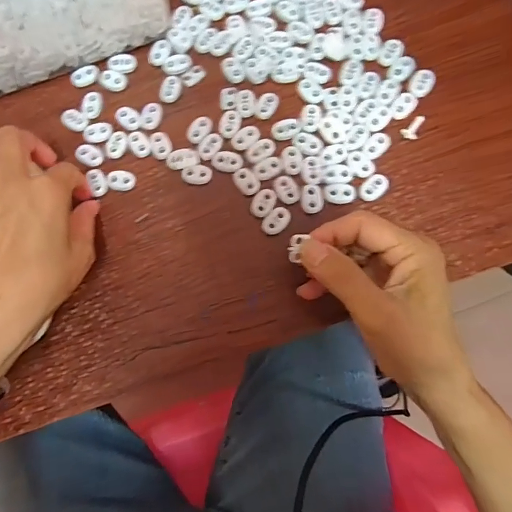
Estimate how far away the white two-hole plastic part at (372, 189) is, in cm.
31.2
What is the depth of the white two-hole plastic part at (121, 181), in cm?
33.0
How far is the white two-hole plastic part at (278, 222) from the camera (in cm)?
31.3
